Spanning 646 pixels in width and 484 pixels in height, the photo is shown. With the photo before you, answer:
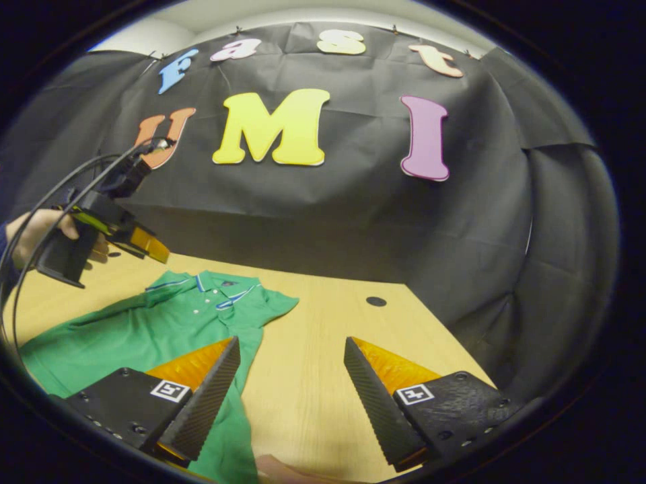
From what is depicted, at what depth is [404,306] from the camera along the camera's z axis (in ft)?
1.54

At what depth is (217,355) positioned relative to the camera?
10.3 centimetres

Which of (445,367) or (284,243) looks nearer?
(445,367)

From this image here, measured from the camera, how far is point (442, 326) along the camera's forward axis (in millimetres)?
385

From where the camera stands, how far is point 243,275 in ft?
1.82

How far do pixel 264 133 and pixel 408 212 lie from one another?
487 mm

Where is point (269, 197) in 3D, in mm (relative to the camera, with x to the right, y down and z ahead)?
(-144, -140, 569)

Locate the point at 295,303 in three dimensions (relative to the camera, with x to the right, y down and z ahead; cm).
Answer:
(-5.6, 14.5, 43.1)

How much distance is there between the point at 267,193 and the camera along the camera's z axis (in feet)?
1.86

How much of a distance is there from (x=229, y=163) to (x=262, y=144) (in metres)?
0.12

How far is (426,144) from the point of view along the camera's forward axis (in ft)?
1.70

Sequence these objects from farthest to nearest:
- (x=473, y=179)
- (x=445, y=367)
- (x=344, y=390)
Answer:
(x=473, y=179), (x=445, y=367), (x=344, y=390)

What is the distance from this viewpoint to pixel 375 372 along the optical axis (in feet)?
0.31

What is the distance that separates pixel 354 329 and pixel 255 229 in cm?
40.3

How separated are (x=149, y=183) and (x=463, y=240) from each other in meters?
1.06

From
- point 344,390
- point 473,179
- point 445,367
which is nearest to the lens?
point 344,390

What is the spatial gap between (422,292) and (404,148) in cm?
48.1

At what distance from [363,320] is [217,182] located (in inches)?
22.25

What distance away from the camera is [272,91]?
53.1cm

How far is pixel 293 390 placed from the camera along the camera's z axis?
0.21m

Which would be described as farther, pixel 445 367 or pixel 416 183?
pixel 416 183

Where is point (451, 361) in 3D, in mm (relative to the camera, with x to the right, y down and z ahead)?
(233, 230, 271)

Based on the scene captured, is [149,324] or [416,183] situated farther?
[416,183]
